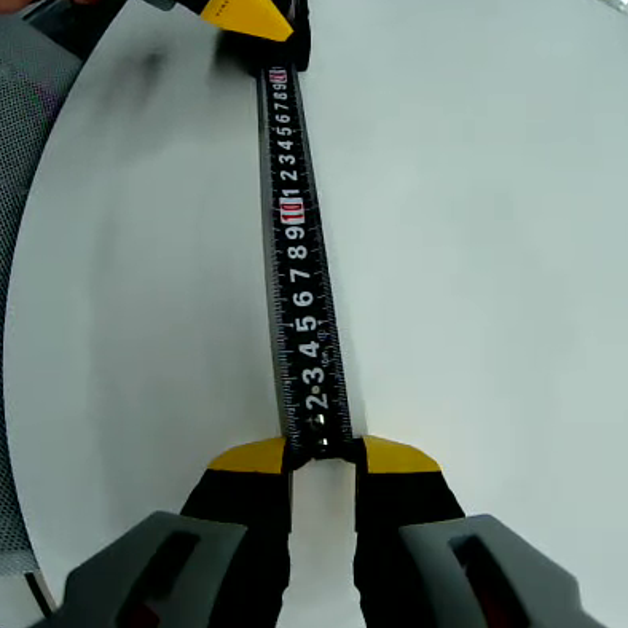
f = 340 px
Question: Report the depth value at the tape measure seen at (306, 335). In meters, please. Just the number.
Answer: 0.118

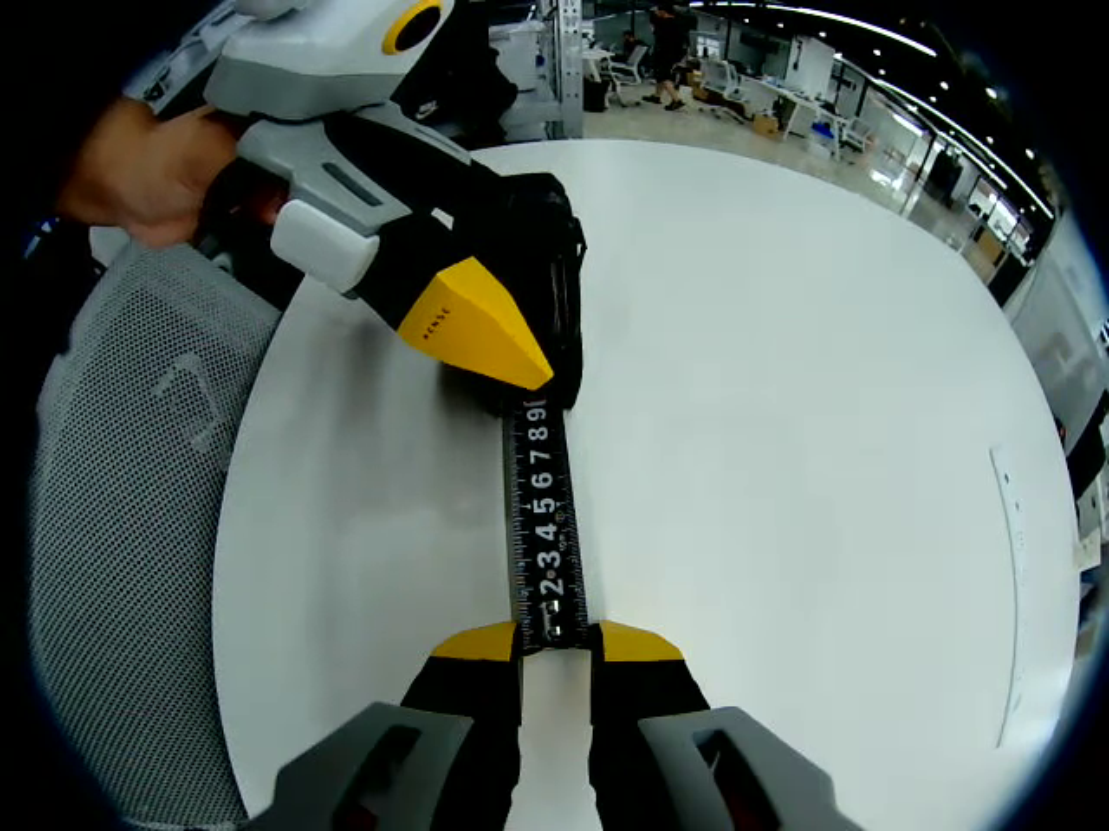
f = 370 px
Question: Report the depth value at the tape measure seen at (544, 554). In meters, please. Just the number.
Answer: 0.115

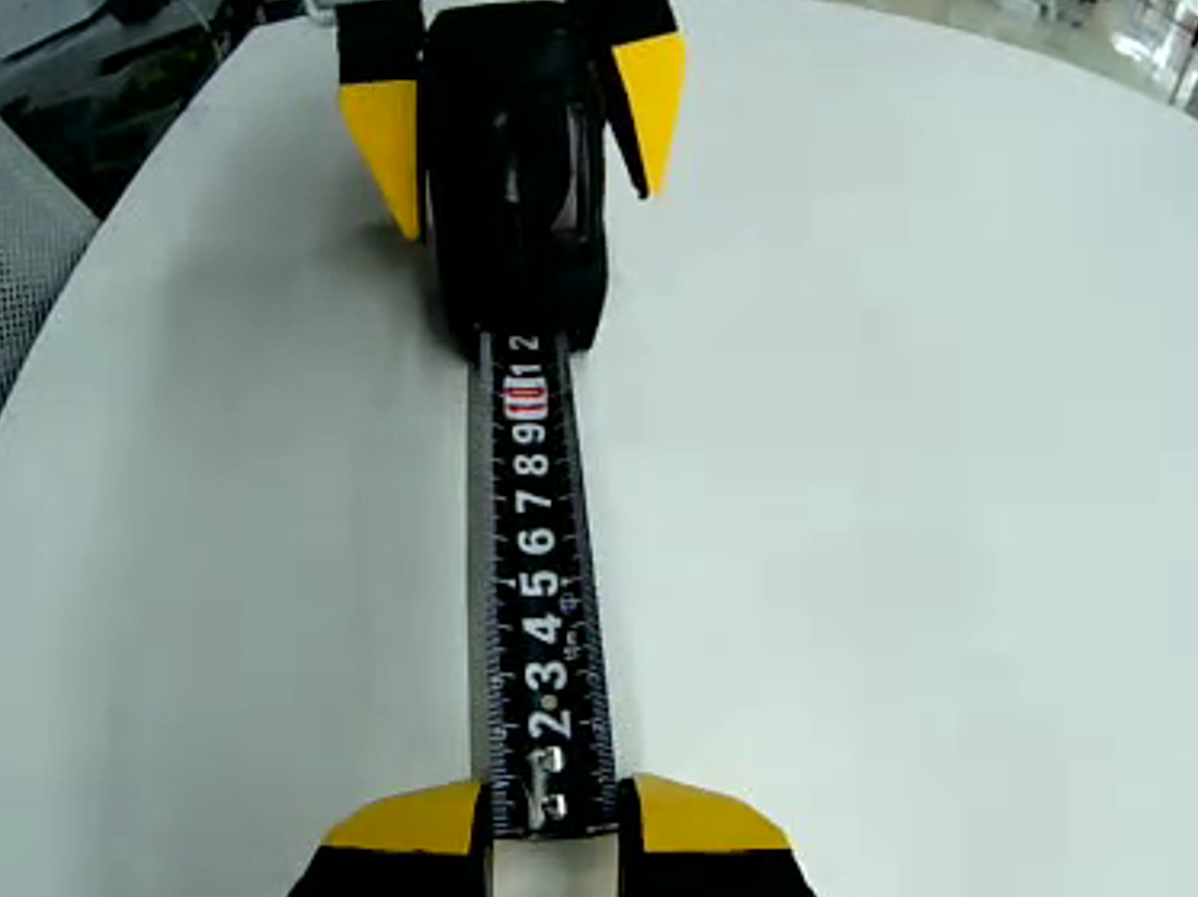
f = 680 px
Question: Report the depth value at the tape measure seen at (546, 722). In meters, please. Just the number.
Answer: 0.115

